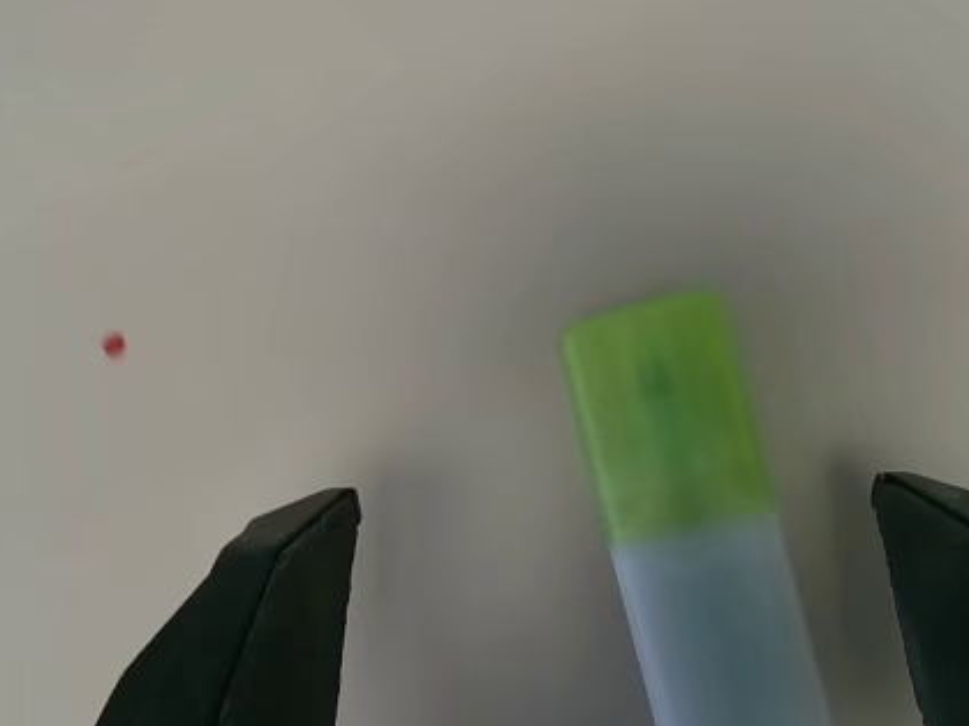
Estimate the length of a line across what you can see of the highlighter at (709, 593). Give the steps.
Physical size ~ 2.5 cm
Opposite edges: (627, 615), (791, 573)
Size in the image = sqrt((791 - 627)**2 + (615 - 573)**2) = 169 px
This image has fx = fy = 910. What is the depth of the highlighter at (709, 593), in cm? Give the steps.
Distance from the camera = focal length * physical size / size in the image = 910 * 2.5 / 169 = 13.5 cm
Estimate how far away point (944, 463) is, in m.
0.133
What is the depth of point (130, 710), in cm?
7.9
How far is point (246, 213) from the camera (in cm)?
15.4
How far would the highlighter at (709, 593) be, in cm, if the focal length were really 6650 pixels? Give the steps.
Distance from the camera = focal length * physical size / size in the image = 6650 * 2.5 / 169 = 98.4 cm
